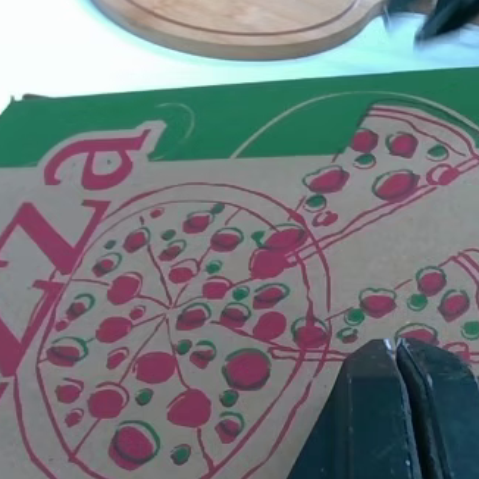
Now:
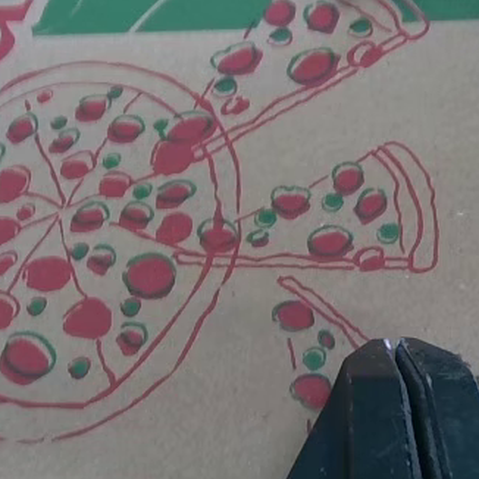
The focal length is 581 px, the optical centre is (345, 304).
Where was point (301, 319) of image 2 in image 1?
hidden
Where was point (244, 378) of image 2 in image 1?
out of view
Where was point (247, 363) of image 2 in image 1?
out of view
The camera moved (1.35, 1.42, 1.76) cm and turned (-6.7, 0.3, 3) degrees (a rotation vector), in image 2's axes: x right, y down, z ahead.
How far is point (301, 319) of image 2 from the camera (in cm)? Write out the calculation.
Match in image 1: hidden, so can't triangulate
Estimated depth ≈ 11.1 cm
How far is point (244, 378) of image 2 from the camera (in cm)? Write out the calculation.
Match in image 1: out of view, so can't triangulate
Estimated depth ≈ 10.5 cm
